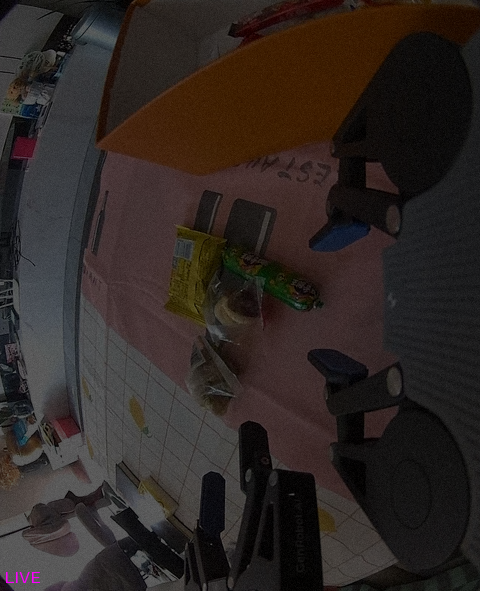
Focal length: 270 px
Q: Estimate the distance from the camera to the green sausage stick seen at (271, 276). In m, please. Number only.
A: 0.197
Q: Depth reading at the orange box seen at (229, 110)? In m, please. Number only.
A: 0.137
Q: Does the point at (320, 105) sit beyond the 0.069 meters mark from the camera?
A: Yes
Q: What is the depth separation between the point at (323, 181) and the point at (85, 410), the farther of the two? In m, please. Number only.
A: 0.304
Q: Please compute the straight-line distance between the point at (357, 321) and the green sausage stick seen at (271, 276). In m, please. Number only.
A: 0.069
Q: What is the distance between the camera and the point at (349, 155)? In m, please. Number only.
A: 0.073
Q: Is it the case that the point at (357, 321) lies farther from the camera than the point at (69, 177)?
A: No
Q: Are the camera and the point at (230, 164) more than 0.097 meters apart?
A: Yes
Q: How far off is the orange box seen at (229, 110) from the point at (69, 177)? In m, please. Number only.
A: 1.509
